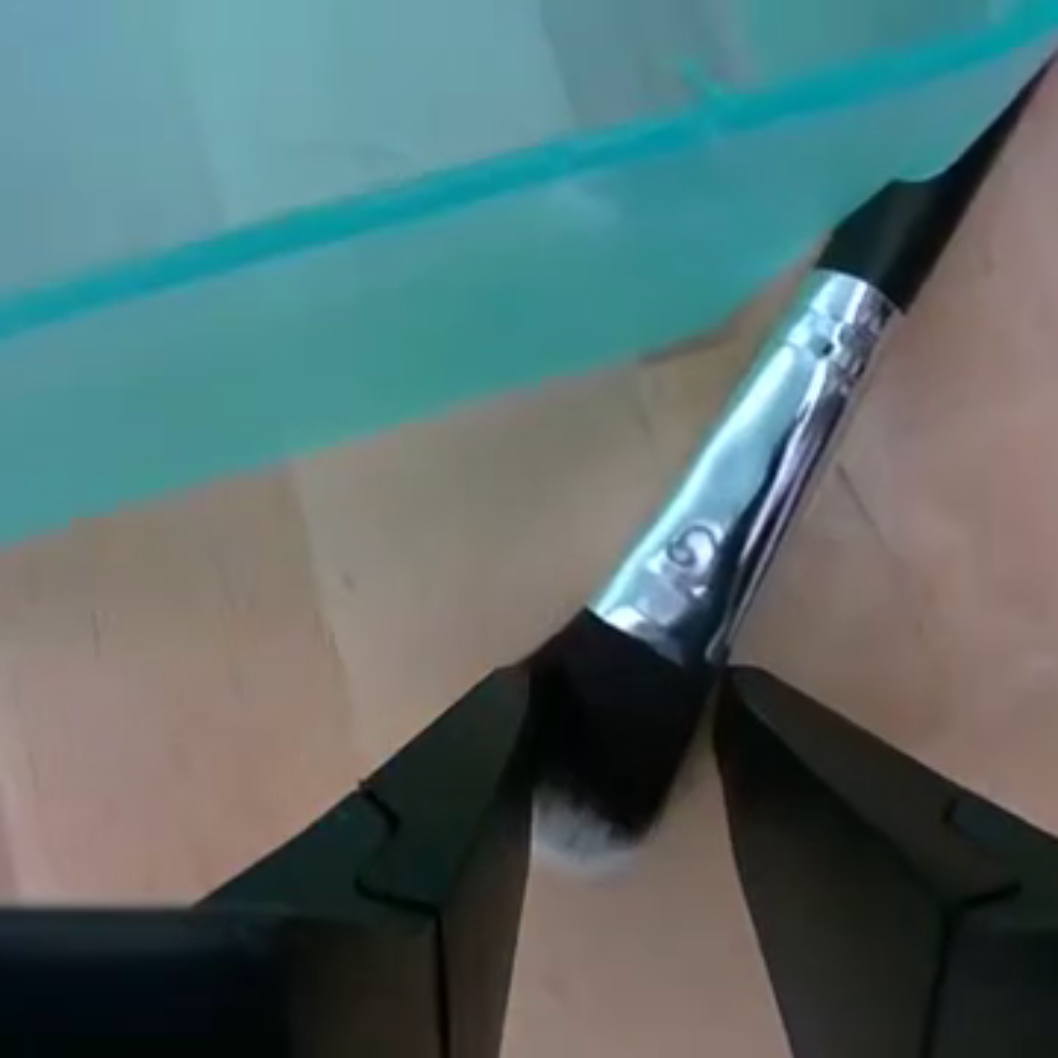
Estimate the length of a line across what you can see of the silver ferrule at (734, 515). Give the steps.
Real size ≈ 4.4 cm
Opposite edges: (650, 643), (881, 295)
Apparent size = √((881 - 650)² + (643 - 295)²) = 418 px
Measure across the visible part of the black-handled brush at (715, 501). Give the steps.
Real size ≈ 8.1 cm
Opposite edges: (538, 845), (873, 197)
Apparent size = √((873 - 538)² + (845 - 197)²) = 729 px
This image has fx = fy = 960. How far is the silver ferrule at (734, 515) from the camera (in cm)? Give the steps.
Depth = focal length · real size / apparent size = 960 · 4.4 / 418 = 10.1 cm
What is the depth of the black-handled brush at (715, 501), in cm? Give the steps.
Depth = focal length · real size / apparent size = 960 · 8.1 / 729 = 10.7 cm
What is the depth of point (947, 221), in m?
0.11
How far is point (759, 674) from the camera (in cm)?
10.4
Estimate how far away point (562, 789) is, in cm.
10.4
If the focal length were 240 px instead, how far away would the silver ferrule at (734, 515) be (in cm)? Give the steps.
Depth = focal length · real size / apparent size = 240 · 4.4 / 418 = 2.5 cm
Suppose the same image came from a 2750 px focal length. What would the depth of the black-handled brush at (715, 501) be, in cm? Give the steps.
Depth = focal length · real size / apparent size = 2750 · 8.1 / 729 = 30.6 cm
